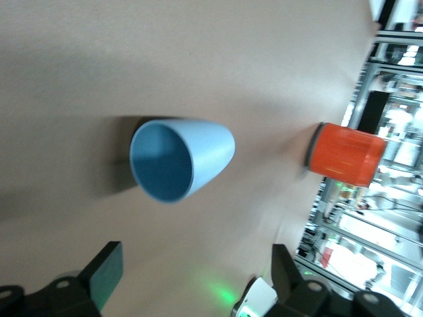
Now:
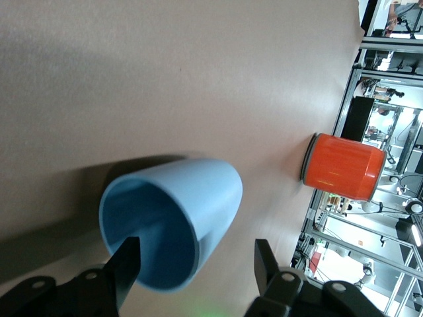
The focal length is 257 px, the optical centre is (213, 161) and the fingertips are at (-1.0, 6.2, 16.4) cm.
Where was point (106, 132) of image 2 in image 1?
[135, 93]
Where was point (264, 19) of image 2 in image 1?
[262, 15]
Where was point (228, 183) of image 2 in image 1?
[223, 143]
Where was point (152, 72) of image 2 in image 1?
[167, 54]
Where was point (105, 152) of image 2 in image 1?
[135, 107]
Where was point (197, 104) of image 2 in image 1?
[203, 82]
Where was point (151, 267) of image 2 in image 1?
[159, 184]
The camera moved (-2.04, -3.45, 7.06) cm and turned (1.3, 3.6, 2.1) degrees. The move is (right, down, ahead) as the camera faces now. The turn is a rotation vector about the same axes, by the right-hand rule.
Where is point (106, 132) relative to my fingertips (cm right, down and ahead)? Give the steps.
Match in image 1: (135, 93)
Lens distortion: small
Corrected for the turn = (135, 93) rotated by (-1.3, -3.6, -2.1) degrees = (115, 101)
Parallax in y = 101 - 132 = -31 px
Pixels from centre = 101 - 161 = -60 px
Depth = (focal length · move down - pixels from centre · move ahead) / parallax = (257 · (-3.45) - (-60) · 7.06) / (-31) = (-886.65 - (-423.6)) / (-31) = -463.05 / (-31) = 14.9 cm
Right of the camera = (x - centre x) · depth / focal length = (106 - 213) · 14.9 / 257 = -6.2 cm
Down from the camera = (y - centre y) · depth / focal length = (132 - 161) · 14.9 / 257 = -1.7 cm
Offset = (right, down, depth) - fingertips = (-6.2, -1.7, 14.9) - (-1.0, 6.2, 16.4) = (-5.2, -7.9, -1.5) cm
Is that point where the fingertips would close? no
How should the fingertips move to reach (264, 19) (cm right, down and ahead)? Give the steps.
Match in image 1: (262, 15)
Lens distortion: small
Corrected for the turn = (262, 15) rotated by (-1.3, -3.6, -2.1) degrees = (240, 23)
Parallax in x = 240 - 264 = -24 px
Pixels from centre = 240 - 213 = 27 px
Depth = (focal length · move right - pixels from centre · move ahead) / parallax = (257 · (-2.04) - 27 · 7.06) / (-24) = (-524.28 - 190.62) / (-24) = -714.9 / (-24) = 29.8 cm
Right of the camera = (x - centre x) · depth / focal length = (264 - 213) · 29.8 / 257 = 5.9 cm
Down from the camera = (y - centre y) · depth / focal length = (19 - 161) · 29.8 / 257 = -16.5 cm
Offset = (right, down, depth) - fingertips = (5.9, -16.5, 29.8) - (-1.0, 6.2, 16.4) = (6.9, -22.7, 13.4) cm
Is that point where the fingertips would close? no
